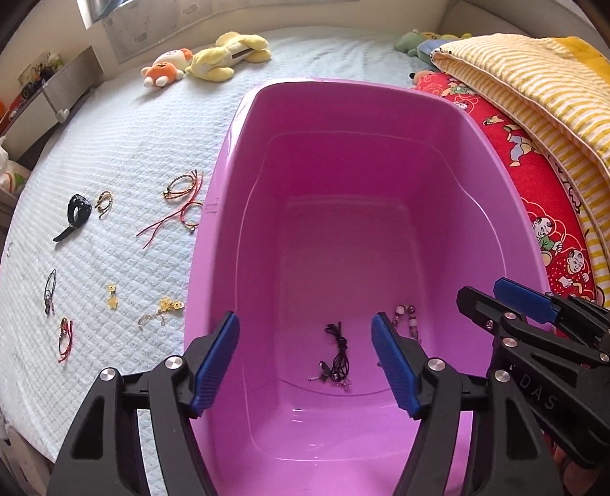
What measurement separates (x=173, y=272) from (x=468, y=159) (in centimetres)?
40.5

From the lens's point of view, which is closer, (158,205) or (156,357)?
(156,357)

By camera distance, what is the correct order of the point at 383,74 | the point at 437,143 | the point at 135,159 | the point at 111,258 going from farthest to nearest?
the point at 383,74 → the point at 135,159 → the point at 111,258 → the point at 437,143

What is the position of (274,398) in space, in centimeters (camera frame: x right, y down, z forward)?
(-3.4, 16.6, 23.1)

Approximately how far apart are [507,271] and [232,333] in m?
0.225

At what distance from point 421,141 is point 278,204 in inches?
8.15

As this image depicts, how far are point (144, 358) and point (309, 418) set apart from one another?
0.771 feet

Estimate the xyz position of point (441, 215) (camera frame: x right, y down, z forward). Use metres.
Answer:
(0.174, -0.043, 0.274)

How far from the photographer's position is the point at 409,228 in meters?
0.346

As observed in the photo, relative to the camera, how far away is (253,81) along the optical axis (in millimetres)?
530

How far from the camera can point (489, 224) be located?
18.9cm

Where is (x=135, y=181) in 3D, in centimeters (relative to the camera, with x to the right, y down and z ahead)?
(-34.0, -13.6, 39.0)

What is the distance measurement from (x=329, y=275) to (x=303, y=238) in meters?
0.064

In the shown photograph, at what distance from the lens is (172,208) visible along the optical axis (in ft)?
1.179

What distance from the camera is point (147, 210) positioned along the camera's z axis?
359 millimetres

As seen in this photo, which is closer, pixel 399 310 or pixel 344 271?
pixel 399 310

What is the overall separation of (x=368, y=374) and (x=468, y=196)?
9.36 inches

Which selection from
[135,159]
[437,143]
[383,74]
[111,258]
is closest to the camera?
[437,143]

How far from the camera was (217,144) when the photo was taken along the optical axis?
16.62 inches

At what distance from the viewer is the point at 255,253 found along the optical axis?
215 millimetres

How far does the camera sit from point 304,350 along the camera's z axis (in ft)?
0.900

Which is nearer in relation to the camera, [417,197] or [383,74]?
[417,197]

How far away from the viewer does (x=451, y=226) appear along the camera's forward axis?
0.841 ft
